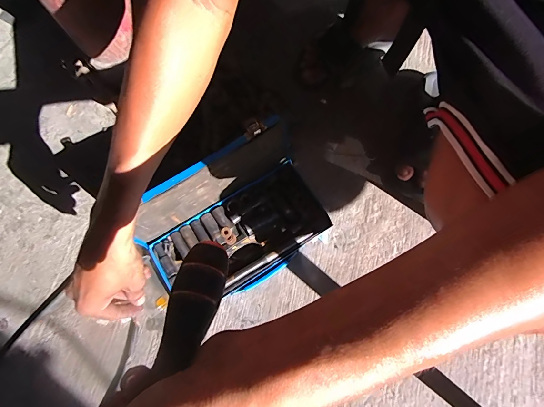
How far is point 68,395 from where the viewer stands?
1.734ft

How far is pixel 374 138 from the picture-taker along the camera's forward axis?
615mm

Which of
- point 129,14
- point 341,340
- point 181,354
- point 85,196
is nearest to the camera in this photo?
point 341,340

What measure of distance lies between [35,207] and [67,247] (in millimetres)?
107

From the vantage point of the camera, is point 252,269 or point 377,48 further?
point 377,48

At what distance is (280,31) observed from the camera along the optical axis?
2.636ft

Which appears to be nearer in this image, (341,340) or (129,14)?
(341,340)

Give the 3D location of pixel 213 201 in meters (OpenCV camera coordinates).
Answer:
(-0.104, -0.004, 0.563)

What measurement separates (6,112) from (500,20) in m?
0.84

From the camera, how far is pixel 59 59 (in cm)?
68.7

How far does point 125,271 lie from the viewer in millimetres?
336

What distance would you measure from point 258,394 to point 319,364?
2.8 centimetres

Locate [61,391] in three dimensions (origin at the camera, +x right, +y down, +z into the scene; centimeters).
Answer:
(-35.2, 31.6, 53.1)

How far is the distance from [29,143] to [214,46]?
0.56 metres

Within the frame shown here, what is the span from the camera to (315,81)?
26.06 inches

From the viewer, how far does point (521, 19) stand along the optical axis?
26.0 cm

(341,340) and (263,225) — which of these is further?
(263,225)

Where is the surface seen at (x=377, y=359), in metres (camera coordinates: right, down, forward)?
(0.045, 0.066, 0.133)

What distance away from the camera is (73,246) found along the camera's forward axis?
601 mm

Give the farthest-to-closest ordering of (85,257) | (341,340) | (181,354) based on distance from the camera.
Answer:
(85,257) → (181,354) → (341,340)

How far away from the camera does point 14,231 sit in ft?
1.96

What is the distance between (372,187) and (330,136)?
13.1cm

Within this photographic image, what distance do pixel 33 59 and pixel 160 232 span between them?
507 millimetres
